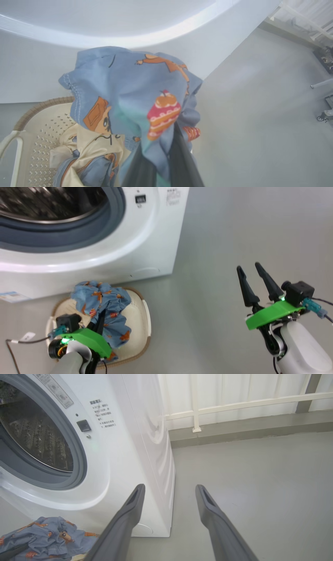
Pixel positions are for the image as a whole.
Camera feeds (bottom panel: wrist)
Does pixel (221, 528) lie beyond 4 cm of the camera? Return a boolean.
true
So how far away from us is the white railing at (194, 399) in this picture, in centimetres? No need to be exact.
86 cm
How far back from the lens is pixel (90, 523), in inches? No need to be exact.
18 in
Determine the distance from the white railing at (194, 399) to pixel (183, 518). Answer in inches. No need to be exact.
30 in
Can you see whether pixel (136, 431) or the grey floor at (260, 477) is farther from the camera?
the grey floor at (260, 477)
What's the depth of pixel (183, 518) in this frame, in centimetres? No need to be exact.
53 cm
